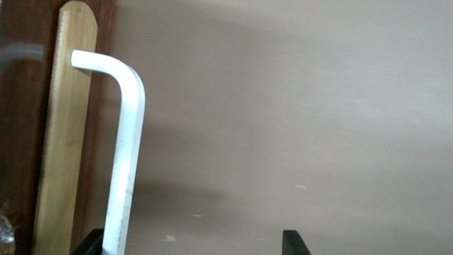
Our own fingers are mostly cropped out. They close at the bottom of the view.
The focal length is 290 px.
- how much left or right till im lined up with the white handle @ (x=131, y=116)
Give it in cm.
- Roughly 2.5 centimetres left.
